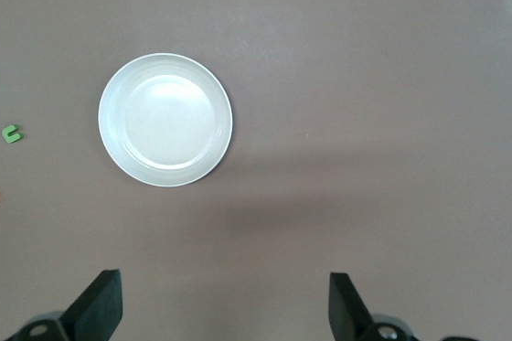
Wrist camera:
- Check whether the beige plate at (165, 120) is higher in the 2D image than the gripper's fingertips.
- Yes.
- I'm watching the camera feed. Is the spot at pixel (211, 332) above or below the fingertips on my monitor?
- In the shot, the spot at pixel (211, 332) is below the fingertips.
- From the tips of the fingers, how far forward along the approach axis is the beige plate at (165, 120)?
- About 38.8 cm.
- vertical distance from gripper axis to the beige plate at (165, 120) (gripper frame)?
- Move 6.3 cm up.
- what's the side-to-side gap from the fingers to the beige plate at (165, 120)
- 11.7 cm to the left, more or less.
